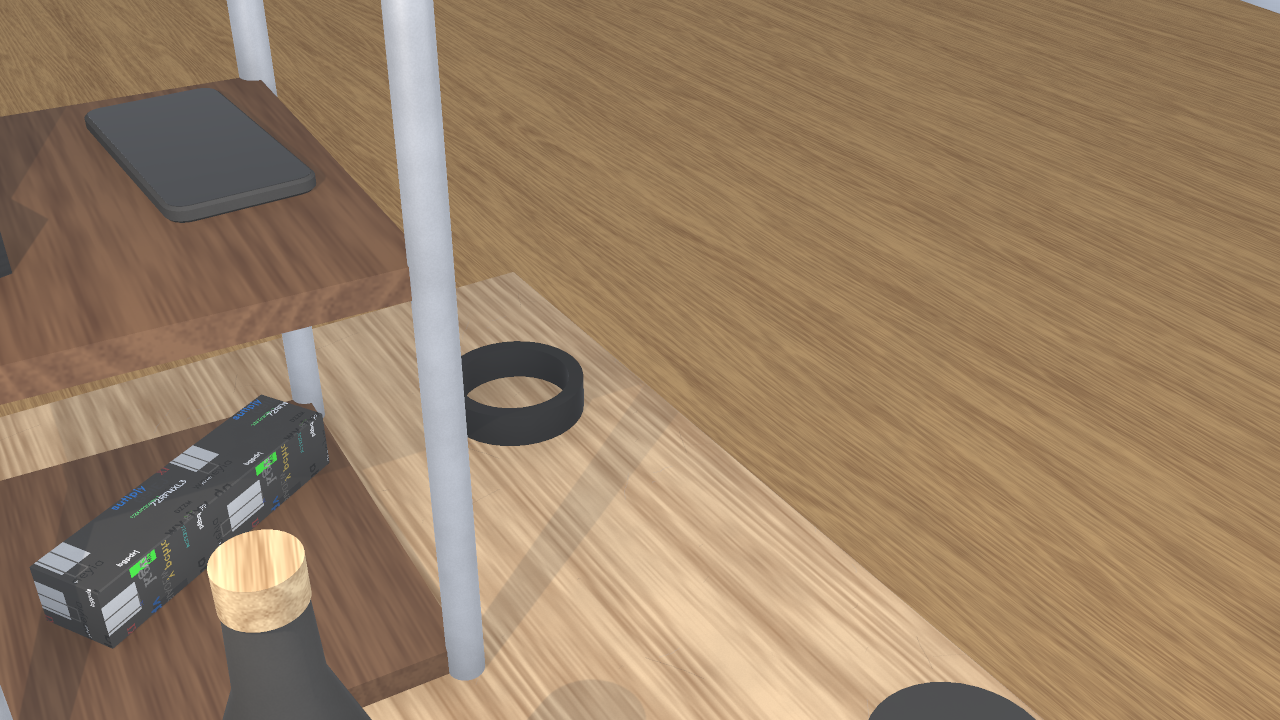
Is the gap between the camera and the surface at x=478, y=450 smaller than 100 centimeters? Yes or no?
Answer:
Yes
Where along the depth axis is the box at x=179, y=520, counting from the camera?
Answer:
69.1 centimeters
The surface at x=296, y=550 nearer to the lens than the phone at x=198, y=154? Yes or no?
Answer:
Yes
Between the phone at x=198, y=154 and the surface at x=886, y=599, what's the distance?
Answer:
44.2 centimeters
